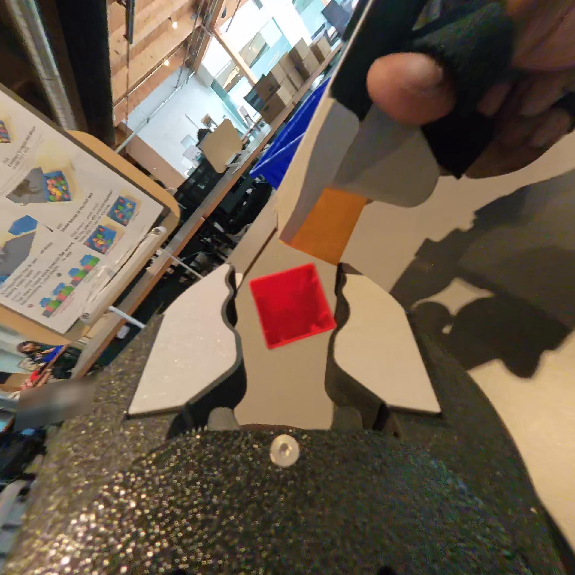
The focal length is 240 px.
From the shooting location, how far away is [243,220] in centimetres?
221.3

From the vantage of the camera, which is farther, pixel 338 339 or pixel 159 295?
pixel 159 295

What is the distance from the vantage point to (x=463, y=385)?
0.215ft

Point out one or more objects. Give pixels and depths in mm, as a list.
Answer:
- yellow block (327, 226): 115 mm
- red block (291, 306): 129 mm
- board (62, 233): 417 mm

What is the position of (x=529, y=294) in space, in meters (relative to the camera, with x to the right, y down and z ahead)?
(0.142, 0.004, 0.142)

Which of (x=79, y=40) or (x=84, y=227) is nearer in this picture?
(x=84, y=227)

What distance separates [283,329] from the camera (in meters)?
0.13

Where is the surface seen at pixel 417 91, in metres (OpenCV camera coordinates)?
(0.039, -0.059, 0.073)

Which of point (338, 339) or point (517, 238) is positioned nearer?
point (338, 339)

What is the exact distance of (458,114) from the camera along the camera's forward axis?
0.09 metres

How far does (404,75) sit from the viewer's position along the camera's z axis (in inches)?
2.78

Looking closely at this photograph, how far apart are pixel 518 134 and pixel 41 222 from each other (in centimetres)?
59.9

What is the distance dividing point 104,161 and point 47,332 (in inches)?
12.24

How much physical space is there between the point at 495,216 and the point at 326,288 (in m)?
0.15

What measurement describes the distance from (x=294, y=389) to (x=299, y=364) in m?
0.02

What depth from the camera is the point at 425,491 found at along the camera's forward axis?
0.04 meters

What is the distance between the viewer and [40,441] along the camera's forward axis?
294.6cm

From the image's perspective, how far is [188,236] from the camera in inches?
61.91
